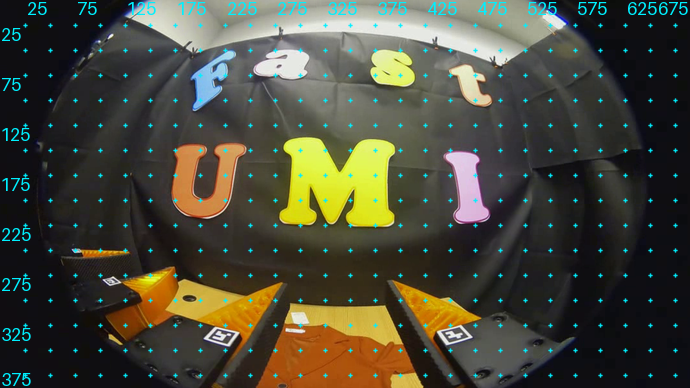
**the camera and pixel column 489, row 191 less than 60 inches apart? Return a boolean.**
true

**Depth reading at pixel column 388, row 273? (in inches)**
24.4

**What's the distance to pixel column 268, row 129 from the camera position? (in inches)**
24.3

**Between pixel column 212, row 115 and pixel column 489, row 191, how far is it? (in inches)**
42.8

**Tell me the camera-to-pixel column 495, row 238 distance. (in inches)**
25.2

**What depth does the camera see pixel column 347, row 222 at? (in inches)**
23.9

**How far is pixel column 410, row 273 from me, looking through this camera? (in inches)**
24.6

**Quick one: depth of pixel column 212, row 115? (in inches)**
23.3

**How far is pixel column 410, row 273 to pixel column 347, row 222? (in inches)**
11.8

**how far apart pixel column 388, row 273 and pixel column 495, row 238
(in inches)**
18.1

